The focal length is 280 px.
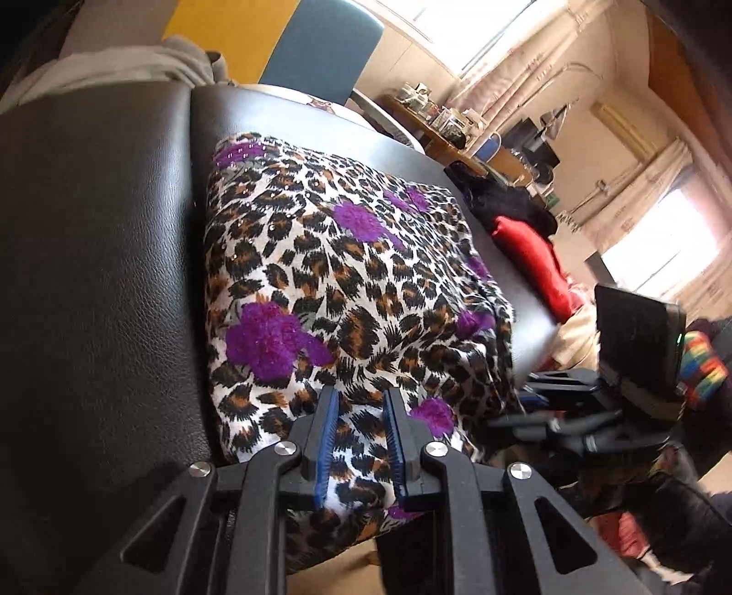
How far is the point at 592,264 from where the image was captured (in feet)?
6.851

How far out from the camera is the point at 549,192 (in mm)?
2151

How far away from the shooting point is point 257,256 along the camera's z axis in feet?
0.384

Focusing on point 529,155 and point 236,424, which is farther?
point 529,155

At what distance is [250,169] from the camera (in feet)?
0.460

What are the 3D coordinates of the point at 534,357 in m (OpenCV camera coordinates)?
(0.236, 0.053, 0.326)

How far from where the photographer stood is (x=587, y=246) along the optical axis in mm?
2111

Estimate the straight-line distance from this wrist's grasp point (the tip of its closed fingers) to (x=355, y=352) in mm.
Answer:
19

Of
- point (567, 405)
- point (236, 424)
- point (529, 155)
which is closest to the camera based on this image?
point (236, 424)

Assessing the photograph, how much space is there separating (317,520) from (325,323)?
0.083 m

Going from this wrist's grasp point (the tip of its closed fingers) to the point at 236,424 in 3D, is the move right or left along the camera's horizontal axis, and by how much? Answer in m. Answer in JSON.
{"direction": "left", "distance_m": 0.045}

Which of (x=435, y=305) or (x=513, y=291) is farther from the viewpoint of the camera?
(x=513, y=291)

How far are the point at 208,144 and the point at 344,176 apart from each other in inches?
5.69

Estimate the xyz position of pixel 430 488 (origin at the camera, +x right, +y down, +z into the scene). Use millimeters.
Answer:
(19, 45, 63)

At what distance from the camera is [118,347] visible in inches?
3.54

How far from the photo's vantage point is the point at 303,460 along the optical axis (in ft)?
0.232

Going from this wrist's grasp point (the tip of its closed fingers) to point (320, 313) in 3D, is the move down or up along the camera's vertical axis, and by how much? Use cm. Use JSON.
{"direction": "up", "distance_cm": 3.7}

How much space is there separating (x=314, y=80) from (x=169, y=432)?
3.611 ft

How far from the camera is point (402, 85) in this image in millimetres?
1148

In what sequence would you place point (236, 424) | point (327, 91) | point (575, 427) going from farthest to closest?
point (327, 91)
point (575, 427)
point (236, 424)

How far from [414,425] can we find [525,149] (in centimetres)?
285.8

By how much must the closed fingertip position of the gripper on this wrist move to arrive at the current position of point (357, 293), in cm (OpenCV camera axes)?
(-0.1, -4.7, 0.9)

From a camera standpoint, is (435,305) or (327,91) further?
(327,91)

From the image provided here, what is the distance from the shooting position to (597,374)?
0.164 meters

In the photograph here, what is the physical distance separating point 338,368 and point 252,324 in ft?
0.140

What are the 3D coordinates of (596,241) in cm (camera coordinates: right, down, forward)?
(246.2, -79.5, 207.1)

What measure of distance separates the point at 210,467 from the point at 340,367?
0.073 metres
